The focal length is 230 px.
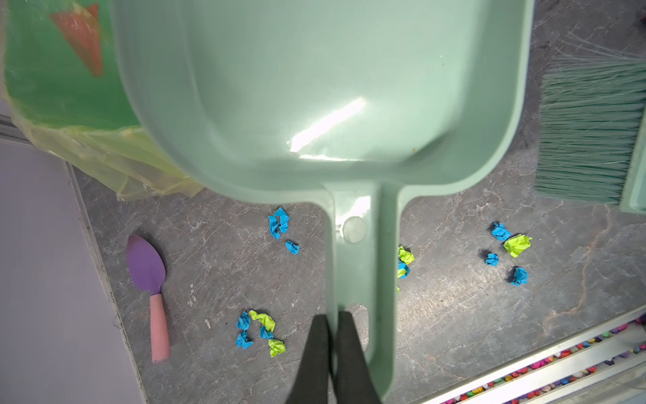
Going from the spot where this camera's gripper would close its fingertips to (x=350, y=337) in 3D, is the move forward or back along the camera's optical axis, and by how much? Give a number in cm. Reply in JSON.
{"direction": "back", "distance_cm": 1.8}

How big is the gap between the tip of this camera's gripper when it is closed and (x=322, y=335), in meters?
0.02

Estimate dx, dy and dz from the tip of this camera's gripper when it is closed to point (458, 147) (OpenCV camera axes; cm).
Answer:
(6.0, -7.2, 0.8)

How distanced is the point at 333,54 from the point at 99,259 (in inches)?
23.98

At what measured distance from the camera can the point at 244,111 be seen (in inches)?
3.41

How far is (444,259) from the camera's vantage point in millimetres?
345

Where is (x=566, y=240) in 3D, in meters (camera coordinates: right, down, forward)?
(0.339, 0.055, 0.321)

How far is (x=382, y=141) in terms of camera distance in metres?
0.10

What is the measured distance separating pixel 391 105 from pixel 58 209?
690 mm

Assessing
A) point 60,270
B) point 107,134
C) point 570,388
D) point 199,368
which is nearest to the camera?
point 107,134

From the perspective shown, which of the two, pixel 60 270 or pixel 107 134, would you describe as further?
pixel 60 270

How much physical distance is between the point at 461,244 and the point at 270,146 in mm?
348

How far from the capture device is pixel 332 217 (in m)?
0.08

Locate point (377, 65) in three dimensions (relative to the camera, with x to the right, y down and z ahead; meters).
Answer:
(0.021, -0.053, 0.097)

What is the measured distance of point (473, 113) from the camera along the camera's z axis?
103 mm

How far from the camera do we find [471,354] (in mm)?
333

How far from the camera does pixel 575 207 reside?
0.32 metres

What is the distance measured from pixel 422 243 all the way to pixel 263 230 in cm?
26.1

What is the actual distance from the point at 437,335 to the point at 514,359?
0.360 ft

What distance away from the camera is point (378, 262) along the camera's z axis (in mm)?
92

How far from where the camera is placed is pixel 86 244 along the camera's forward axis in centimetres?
46.6

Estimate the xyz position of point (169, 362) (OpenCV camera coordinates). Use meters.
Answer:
(-0.287, 0.277, 0.413)

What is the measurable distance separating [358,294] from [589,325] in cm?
43.1

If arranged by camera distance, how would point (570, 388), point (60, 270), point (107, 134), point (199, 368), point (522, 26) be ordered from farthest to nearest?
point (60, 270), point (199, 368), point (570, 388), point (107, 134), point (522, 26)

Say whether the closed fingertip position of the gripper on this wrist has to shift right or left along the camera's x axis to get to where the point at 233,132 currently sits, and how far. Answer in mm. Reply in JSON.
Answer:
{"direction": "left", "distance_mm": 35}

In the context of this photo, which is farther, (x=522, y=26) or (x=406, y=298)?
(x=406, y=298)

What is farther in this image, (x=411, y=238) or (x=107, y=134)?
(x=411, y=238)
